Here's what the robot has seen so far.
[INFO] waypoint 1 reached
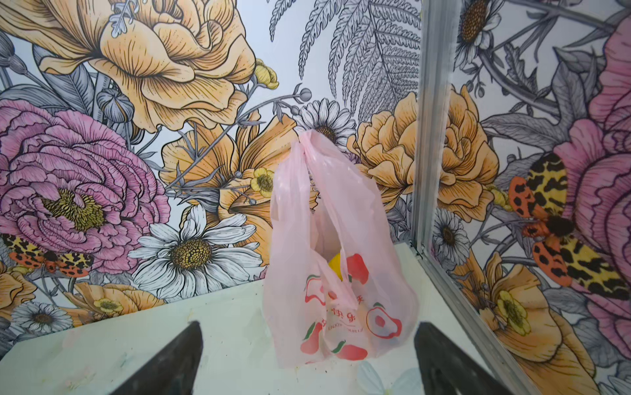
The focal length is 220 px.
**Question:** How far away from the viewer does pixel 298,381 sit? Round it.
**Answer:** 0.39 meters.

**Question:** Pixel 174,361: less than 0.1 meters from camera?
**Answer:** Yes.

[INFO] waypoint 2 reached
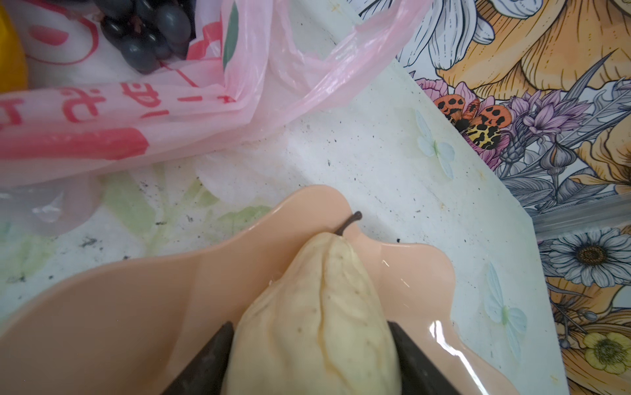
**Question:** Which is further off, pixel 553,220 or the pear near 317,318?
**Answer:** Pixel 553,220.

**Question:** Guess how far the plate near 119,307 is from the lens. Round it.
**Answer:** 0.07 meters.

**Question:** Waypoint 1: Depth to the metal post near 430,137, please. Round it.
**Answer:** 0.44 meters.

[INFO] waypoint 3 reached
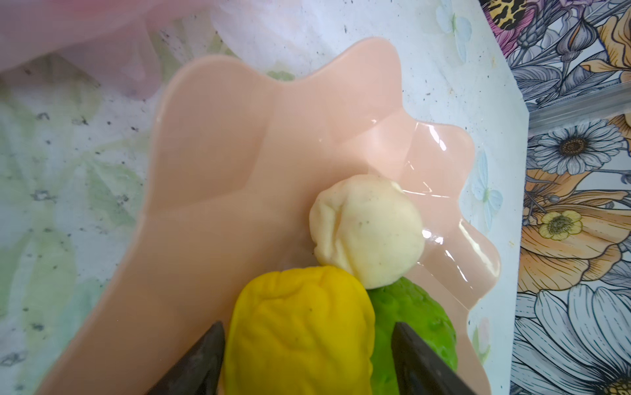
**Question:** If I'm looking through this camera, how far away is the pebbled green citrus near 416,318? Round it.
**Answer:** 0.12 meters.

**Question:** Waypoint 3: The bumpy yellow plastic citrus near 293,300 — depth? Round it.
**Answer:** 0.08 meters.

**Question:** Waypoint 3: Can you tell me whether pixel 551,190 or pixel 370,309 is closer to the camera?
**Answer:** Pixel 370,309.

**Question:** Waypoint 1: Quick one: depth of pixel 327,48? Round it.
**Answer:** 0.36 meters.

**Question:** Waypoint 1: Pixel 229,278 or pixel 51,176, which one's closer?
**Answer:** Pixel 51,176.

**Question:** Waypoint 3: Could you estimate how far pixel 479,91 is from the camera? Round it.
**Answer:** 0.36 meters.

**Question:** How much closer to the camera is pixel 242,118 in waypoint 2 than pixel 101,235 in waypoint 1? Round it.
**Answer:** 0.36 meters.

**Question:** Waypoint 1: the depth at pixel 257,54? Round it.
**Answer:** 0.36 meters.

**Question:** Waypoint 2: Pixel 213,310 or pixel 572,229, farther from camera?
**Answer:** Pixel 572,229.

